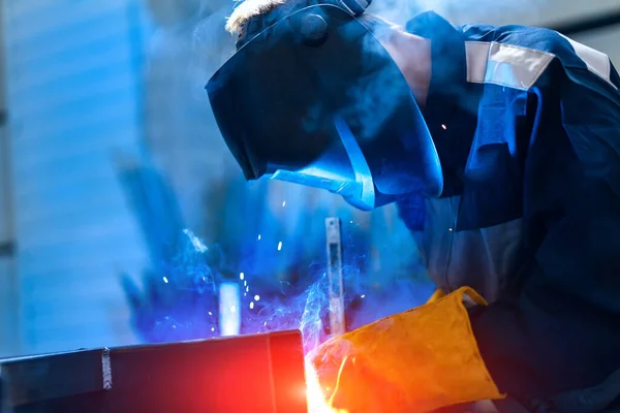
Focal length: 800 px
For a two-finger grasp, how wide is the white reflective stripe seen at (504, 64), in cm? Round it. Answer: 5 centimetres
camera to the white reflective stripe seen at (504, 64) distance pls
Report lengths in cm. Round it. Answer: 107 centimetres
